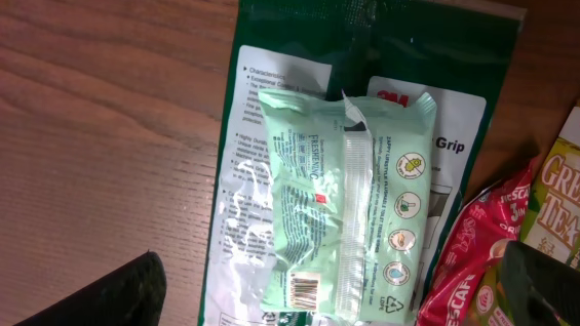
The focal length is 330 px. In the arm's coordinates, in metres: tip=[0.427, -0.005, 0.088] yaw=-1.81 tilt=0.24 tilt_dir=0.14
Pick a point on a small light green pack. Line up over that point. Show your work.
Small light green pack: pixel (350, 145)
Spot straight below the gripper: (337, 204)
Offset right in the picture ≈ 0.005 m
Offset up in the picture ≈ 0.028 m
Picture right, in the arm's axes = (cos(yaw), sin(yaw)) = (cos(-1.81), sin(-1.81)) = (-0.237, -0.972)
Picture up, in the arm's axes = (-sin(yaw), cos(yaw)) = (0.972, -0.237)
Move = offset right × picture right + offset up × picture up = 0.005 × (-0.237, -0.972) + 0.028 × (0.972, -0.237) = (0.026, -0.011) m
Goal = tip + move = (0.427, -0.005) + (0.026, -0.011) = (0.453, -0.016) m
Length of the move = √(0.026² + (-0.011)²) = 0.028 m
Lined up before the move (within 0.02 m)? 0.028 ≥ 0.02, so no
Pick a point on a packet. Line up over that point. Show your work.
Packet: pixel (487, 227)
Spot straight below the gripper: (337, 204)
Offset right in the picture ≈ 0.076 m
Offset up in the picture ≈ -0.017 m
Picture right, in the arm's axes = (cos(yaw), sin(yaw)) = (cos(-1.81), sin(-1.81)) = (-0.237, -0.972)
Picture up, in the arm's axes = (-sin(yaw), cos(yaw)) = (0.972, -0.237)
Move = offset right × picture right + offset up × picture up = 0.076 × (-0.237, -0.972) + (-0.017) × (0.972, -0.237) = (-0.035, -0.070) m
Goal = tip + move = (0.427, -0.005) + (-0.035, -0.070) = (0.392, -0.075) m
Length of the move = √((-0.035)² + (-0.070)²) = 0.078 m
Lined up before the move (within 0.02 m)? 0.078 ≥ 0.02, so no
